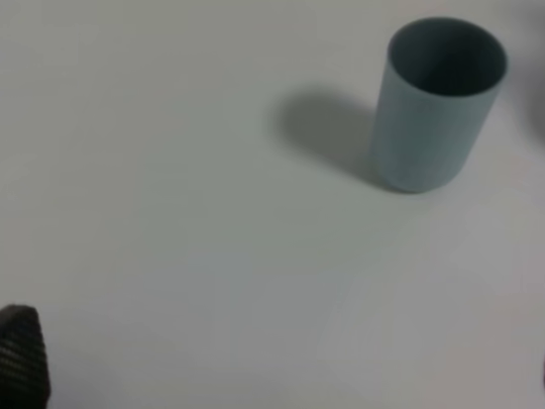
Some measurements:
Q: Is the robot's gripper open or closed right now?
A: It looks open, with a dark finger at the left edge and only a sliver of something dark at the right edge.
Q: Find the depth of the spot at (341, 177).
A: 431 millimeters.
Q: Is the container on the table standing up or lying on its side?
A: Standing upright
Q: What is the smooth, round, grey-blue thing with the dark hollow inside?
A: It looks like a plain cup with no handle.
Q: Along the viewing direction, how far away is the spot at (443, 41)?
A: 377 millimeters.
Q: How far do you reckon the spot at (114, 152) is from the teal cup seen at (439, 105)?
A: 228 millimeters.
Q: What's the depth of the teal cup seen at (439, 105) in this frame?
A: 345 millimeters.
